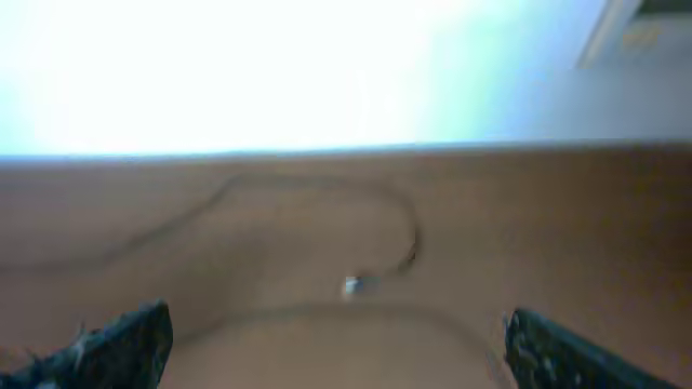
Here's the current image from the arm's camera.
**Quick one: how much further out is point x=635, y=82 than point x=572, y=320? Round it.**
10 cm

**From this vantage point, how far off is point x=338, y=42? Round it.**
43 cm

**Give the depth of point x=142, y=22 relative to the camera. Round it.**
42 cm

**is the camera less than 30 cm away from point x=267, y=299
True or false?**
false

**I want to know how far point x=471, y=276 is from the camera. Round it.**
41 cm

